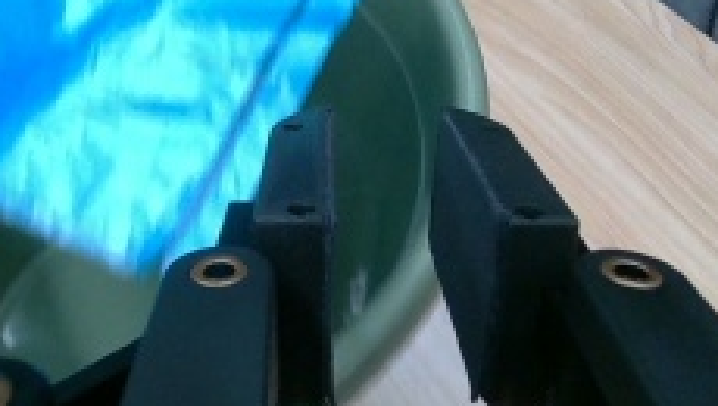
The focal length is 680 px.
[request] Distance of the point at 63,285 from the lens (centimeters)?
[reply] 31.9 centimeters.
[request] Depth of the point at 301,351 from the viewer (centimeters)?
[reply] It's about 7.8 centimeters away.
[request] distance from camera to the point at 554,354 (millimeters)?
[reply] Close to 78 millimeters.
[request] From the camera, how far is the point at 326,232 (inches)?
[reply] 2.9 inches.
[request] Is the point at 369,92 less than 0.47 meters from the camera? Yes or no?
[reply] Yes.
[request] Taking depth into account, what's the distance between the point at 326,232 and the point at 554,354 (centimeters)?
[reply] They're about 2.9 centimeters apart.
